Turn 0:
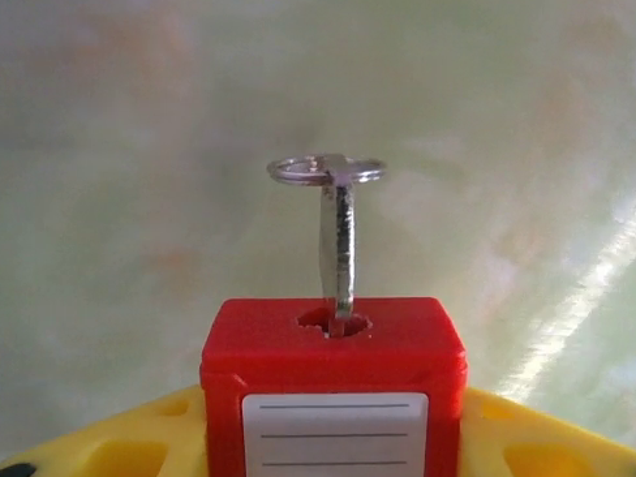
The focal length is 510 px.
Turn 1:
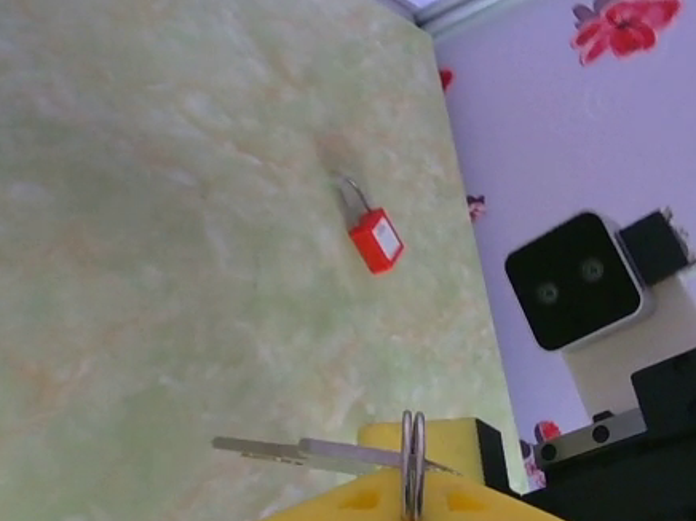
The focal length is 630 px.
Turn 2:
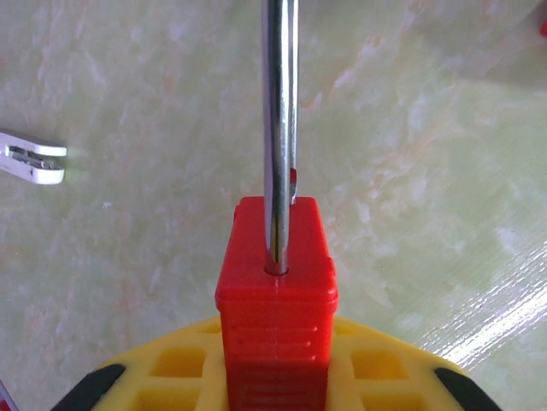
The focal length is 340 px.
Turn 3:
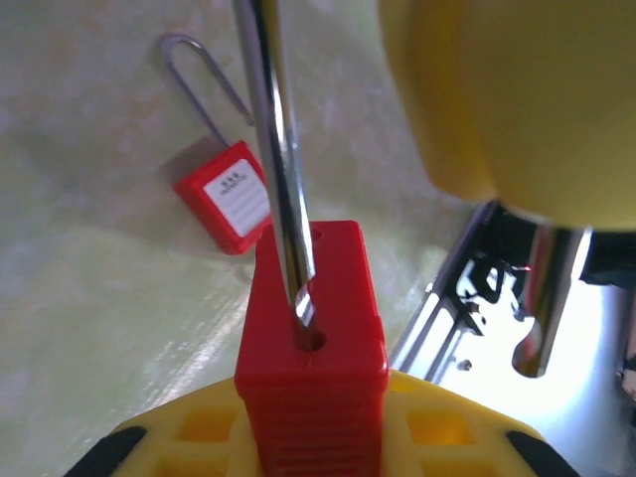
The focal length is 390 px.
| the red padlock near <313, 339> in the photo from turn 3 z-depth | 0.056 m |
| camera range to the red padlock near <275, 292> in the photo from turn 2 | 0.057 m |
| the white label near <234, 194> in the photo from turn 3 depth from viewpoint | 0.190 m |
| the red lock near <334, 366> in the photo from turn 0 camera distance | 0.072 m |
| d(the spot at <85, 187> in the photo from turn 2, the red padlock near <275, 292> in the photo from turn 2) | 0.339 m |
